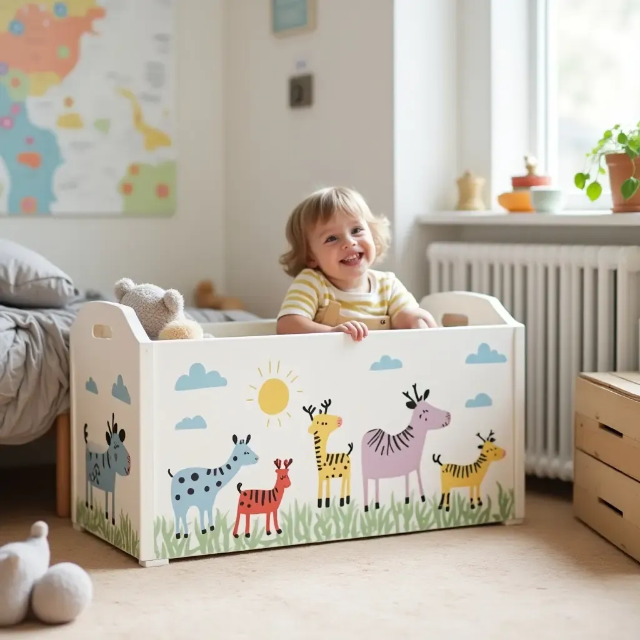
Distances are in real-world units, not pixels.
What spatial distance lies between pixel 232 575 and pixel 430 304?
97cm

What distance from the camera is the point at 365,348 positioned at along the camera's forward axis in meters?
2.19

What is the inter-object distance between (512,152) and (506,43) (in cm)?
31

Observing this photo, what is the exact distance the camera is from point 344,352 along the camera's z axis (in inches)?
85.3

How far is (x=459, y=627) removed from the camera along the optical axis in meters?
1.71

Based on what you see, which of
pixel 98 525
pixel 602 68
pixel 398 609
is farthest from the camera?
pixel 602 68

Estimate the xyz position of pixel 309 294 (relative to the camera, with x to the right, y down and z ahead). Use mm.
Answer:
(-24, -60, 2340)

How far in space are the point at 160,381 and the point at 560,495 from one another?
46.5 inches

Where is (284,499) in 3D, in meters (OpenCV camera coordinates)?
(-0.07, 0.38, 2.13)

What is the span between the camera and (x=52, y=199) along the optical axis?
3.05m

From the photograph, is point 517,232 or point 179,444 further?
point 517,232

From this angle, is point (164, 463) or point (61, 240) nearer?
point (164, 463)

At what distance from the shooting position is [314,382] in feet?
7.02

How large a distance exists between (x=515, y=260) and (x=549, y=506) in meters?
0.64

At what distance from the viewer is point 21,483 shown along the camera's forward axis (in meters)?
2.79

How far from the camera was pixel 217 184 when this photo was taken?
134 inches

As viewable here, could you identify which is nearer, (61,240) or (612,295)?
(612,295)

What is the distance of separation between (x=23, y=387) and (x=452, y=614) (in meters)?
1.09

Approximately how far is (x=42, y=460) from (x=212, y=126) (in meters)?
1.21

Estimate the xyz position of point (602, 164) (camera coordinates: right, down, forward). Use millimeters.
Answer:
(788, -433, 2834)

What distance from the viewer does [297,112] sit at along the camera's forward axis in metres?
3.13

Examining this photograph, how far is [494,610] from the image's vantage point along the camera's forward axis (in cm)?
179

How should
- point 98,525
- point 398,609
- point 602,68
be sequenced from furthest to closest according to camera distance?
point 602,68, point 98,525, point 398,609
